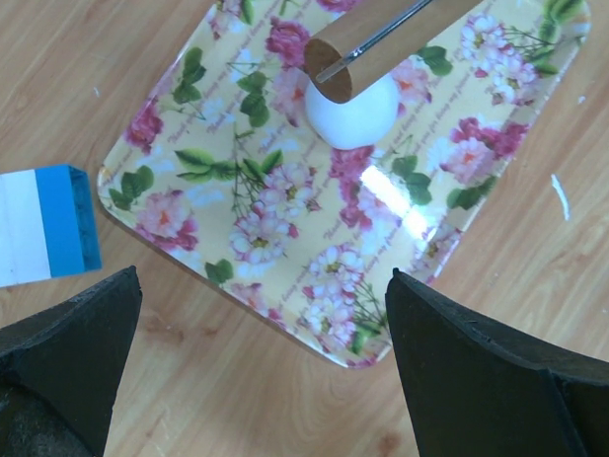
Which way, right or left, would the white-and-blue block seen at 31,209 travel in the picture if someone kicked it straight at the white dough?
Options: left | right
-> right
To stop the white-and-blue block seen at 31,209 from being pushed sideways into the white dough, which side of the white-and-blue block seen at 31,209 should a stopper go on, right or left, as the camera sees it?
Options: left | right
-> right
